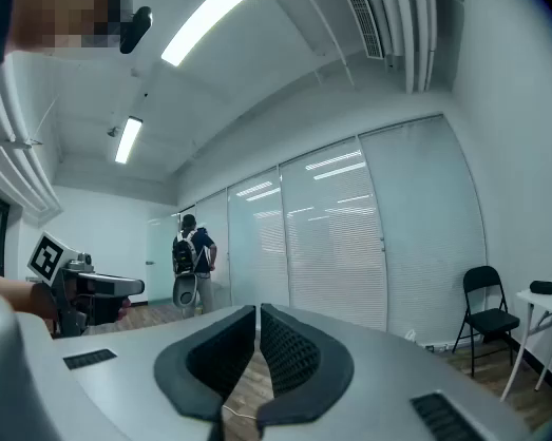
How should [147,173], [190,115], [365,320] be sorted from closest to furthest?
[365,320] → [190,115] → [147,173]

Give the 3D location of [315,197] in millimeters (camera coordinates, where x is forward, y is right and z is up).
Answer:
(1965, 487, 283)

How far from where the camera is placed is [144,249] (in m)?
2.956

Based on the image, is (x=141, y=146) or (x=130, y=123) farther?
(x=141, y=146)

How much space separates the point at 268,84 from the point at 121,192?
3875 mm

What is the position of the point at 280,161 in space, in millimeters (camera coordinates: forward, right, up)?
(2283, 70, 862)

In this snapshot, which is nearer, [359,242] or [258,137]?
[359,242]

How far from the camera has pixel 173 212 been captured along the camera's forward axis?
376.7 centimetres

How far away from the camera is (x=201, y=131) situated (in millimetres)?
2685

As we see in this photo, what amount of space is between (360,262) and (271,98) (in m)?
2.797

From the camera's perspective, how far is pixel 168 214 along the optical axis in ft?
11.939

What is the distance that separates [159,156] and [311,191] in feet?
11.460

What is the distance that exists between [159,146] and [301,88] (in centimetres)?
300.4

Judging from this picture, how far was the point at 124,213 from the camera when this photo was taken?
274.6cm

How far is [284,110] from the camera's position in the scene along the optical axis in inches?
92.58

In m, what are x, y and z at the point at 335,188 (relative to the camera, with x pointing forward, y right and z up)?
(1.846, 0.704, 0.383)

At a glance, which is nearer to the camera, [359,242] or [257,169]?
[359,242]

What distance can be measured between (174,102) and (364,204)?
10.174 ft

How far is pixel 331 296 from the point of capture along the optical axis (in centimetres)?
167.3

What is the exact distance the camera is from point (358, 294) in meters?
1.531

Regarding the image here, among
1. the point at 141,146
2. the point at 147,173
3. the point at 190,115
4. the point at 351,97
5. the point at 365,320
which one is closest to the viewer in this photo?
the point at 365,320

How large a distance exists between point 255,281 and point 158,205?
325.4 centimetres

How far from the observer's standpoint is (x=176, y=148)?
116.54 inches
